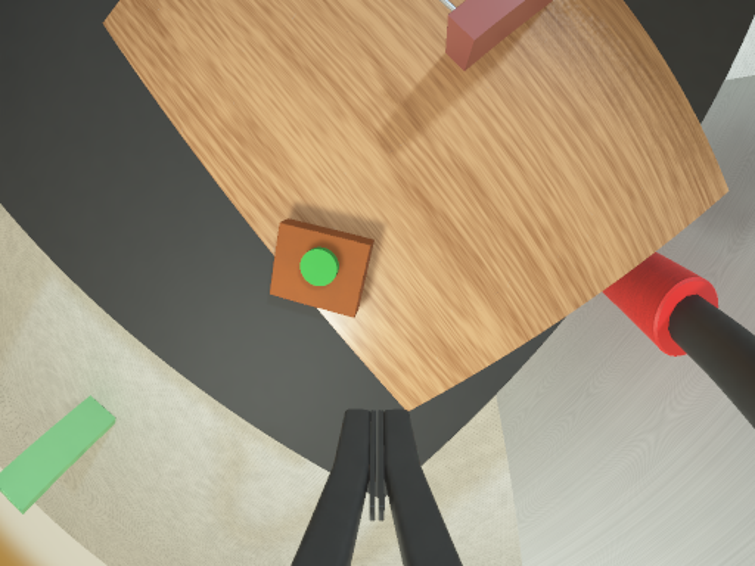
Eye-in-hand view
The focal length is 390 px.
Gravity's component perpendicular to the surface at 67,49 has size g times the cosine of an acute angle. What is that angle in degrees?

0

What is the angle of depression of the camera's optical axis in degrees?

69

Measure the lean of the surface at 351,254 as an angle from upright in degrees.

90

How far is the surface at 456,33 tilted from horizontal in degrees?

89

